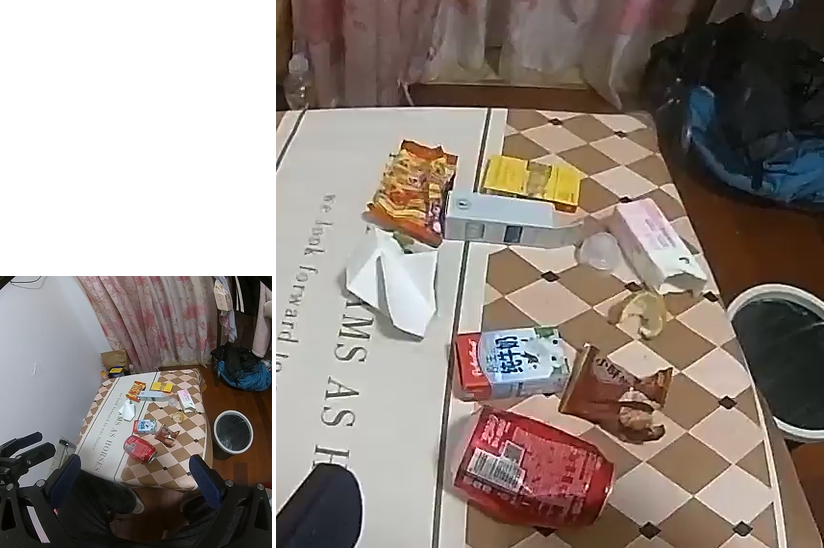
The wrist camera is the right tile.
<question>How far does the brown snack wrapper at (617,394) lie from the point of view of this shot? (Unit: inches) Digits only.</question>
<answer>18.4</answer>
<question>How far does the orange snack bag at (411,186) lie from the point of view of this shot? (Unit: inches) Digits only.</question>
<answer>21.7</answer>
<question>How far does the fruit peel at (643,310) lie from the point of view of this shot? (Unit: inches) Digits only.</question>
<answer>21.8</answer>
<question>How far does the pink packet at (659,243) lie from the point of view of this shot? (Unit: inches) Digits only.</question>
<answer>22.3</answer>
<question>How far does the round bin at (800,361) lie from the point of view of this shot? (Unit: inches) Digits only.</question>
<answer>36.1</answer>
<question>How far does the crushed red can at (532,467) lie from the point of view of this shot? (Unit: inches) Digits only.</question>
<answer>15.3</answer>
